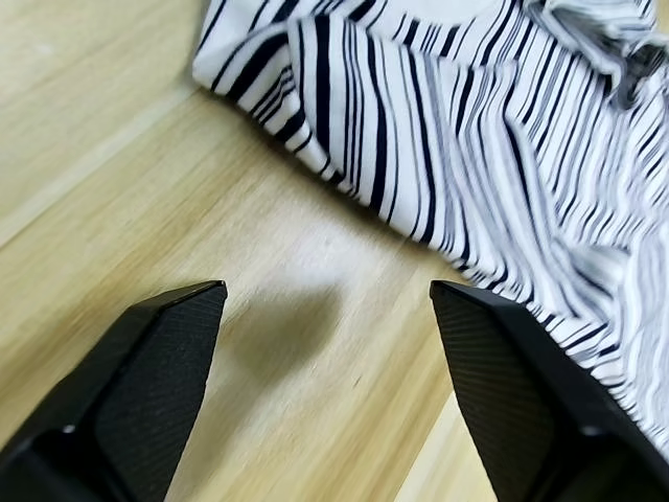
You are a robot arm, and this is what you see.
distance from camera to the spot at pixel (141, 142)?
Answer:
9.4 centimeters.
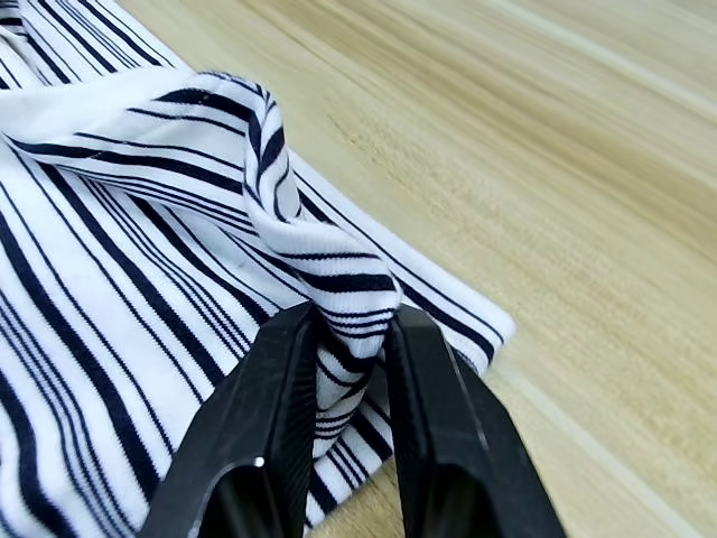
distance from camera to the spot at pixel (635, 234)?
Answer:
13.8 centimeters.
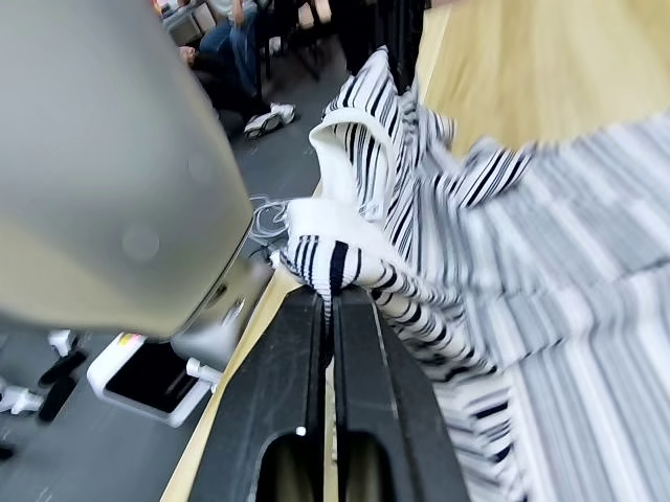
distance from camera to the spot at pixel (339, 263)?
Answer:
8.7 centimeters.
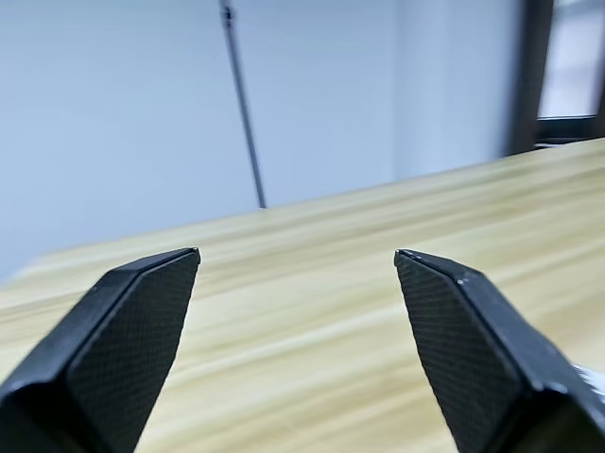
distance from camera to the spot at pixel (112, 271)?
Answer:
7.0 centimeters.
